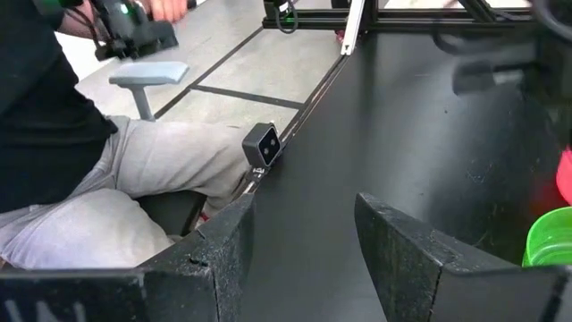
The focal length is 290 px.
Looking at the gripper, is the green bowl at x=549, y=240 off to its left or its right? right
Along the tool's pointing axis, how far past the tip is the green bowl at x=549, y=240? approx. 118 millimeters
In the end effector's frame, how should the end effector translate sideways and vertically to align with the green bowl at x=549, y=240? right by 221 millimeters and down by 100 millimeters
